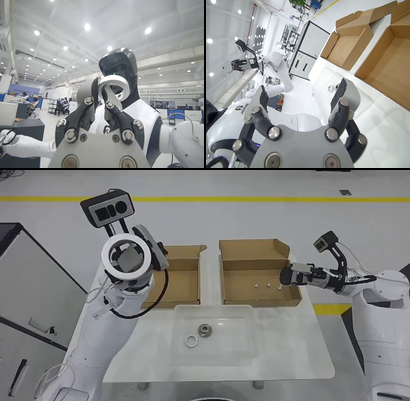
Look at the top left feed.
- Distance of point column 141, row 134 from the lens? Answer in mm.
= 66
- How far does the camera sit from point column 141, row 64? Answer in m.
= 4.62
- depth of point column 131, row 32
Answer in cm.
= 327
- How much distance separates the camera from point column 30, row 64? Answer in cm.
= 593
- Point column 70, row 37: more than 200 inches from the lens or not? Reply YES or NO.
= NO
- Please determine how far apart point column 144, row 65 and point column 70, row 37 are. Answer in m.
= 4.43
